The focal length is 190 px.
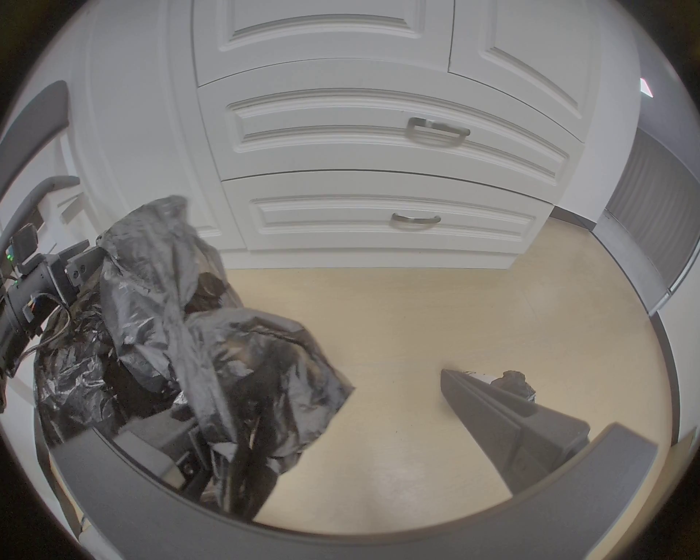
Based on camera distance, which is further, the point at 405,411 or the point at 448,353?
the point at 448,353

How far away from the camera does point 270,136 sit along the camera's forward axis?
9.88 inches

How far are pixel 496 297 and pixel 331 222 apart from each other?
0.495 meters

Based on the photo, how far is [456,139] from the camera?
0.251 m

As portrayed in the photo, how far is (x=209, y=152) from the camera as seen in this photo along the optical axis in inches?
9.97

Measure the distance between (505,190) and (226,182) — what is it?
0.581 metres

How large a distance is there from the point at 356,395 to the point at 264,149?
0.465 meters

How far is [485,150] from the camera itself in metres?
0.259

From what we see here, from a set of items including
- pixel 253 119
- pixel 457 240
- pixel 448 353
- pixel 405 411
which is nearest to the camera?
pixel 253 119

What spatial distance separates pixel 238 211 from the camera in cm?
35.5

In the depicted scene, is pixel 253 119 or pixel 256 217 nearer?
pixel 253 119

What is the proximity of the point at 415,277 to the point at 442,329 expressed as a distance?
0.157m

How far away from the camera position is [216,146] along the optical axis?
0.247 m

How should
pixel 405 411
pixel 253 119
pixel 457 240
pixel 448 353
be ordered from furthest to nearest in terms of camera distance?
pixel 457 240 → pixel 448 353 → pixel 405 411 → pixel 253 119

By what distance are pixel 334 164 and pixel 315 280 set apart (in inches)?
11.07

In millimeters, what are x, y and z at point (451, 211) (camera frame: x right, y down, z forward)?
(222, -151, 370)

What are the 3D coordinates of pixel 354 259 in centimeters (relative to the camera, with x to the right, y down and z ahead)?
(1.4, -5.6, 48.7)

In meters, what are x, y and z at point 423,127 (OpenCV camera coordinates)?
(0.119, -0.248, 0.241)

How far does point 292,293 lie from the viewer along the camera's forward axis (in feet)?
1.500

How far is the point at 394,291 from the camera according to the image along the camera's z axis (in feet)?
1.531

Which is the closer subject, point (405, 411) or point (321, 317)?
point (405, 411)

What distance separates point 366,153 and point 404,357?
1.270ft

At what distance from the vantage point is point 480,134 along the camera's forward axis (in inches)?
9.36
